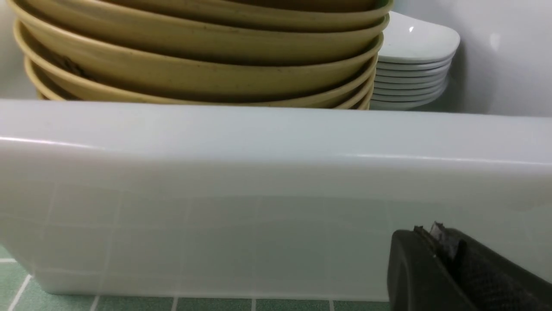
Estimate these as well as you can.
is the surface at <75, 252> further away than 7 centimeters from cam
Yes.
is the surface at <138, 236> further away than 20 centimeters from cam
No.
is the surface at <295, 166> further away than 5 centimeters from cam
Yes.
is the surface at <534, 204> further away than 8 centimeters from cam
Yes.
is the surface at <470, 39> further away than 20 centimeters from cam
Yes.
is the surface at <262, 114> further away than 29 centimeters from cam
No.
